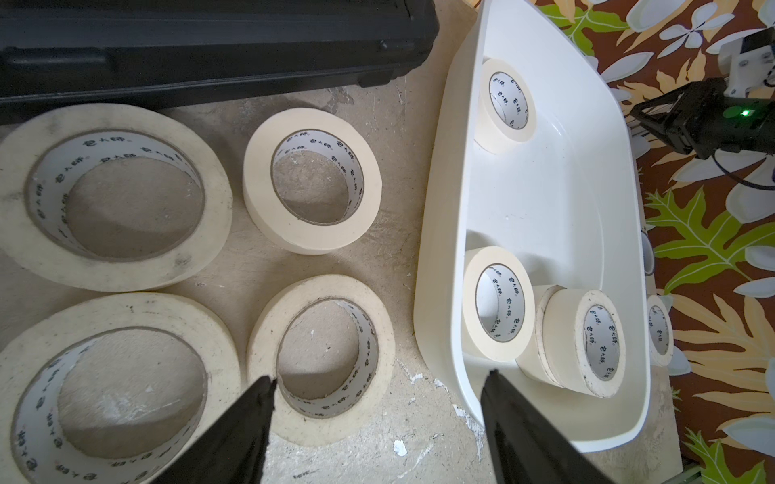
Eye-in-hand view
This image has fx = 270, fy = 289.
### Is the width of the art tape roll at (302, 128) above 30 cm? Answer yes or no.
No.

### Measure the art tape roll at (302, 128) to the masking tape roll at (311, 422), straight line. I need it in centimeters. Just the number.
21.3

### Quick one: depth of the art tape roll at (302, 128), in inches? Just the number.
9.0

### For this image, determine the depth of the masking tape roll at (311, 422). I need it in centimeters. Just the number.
19.3

